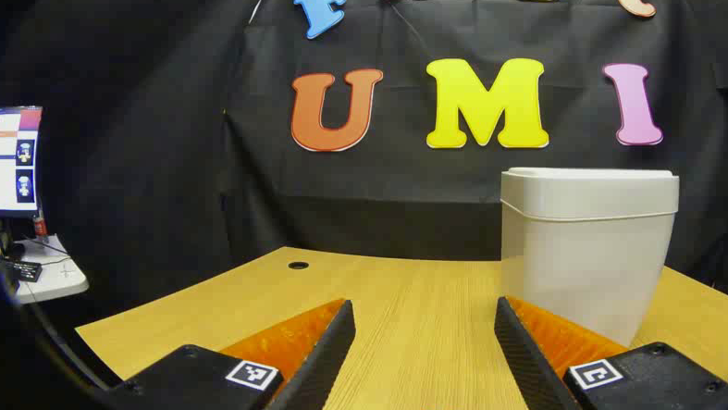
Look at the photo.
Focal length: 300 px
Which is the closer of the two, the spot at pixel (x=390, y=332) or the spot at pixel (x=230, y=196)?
The spot at pixel (x=390, y=332)
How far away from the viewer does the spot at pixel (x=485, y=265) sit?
64.3 cm
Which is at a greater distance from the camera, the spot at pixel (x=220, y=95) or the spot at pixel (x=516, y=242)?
The spot at pixel (x=220, y=95)
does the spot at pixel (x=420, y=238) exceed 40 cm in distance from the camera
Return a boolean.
True
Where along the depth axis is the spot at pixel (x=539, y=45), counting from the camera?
61.0 cm
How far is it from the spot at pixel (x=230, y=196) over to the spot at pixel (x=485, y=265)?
76.0 cm
